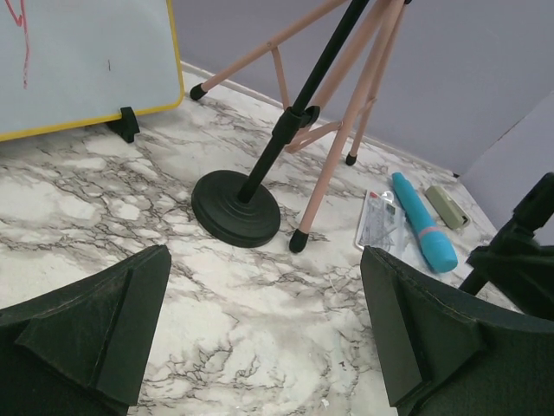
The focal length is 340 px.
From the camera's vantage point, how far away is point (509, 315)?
0.07 m

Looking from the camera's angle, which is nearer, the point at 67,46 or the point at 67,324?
the point at 67,324

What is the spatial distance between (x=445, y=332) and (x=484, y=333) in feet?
0.05

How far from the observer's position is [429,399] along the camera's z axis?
83 mm

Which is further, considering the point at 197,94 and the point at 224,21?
the point at 224,21

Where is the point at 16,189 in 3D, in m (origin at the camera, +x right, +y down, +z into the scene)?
(-0.233, -0.020, 0.297)

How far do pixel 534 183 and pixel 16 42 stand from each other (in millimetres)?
973

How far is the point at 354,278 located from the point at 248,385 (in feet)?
0.68

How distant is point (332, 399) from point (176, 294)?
0.570 ft

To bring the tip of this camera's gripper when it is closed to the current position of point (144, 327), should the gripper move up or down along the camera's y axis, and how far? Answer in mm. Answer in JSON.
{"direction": "down", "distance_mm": 22}

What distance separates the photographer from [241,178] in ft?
1.42

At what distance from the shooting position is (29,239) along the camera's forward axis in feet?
0.90

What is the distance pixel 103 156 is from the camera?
0.37 metres

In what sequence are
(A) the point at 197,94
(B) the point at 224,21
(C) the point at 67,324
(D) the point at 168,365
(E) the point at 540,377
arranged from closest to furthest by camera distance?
(E) the point at 540,377 < (C) the point at 67,324 < (D) the point at 168,365 < (A) the point at 197,94 < (B) the point at 224,21

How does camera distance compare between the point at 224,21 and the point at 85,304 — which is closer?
the point at 85,304

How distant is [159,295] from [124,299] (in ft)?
0.11

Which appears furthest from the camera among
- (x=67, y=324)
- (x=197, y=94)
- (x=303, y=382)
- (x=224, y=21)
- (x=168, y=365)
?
(x=224, y=21)

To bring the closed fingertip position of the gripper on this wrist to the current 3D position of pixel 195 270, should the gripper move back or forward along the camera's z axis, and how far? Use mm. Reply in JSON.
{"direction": "forward", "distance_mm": 184}

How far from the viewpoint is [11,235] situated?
27.0 cm

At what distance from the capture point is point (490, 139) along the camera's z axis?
88.2 centimetres

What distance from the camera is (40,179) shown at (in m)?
0.32

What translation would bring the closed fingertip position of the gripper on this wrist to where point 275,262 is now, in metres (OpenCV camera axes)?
(0.002, 0.038, 0.242)

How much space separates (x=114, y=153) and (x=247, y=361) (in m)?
0.27

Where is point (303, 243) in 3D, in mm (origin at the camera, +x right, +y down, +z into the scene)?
(28, 37, 410)

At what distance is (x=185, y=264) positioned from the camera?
0.33 meters

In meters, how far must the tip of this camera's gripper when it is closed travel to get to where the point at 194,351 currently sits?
0.17

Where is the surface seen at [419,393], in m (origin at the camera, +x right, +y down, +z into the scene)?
(0.037, 0.048, 0.088)
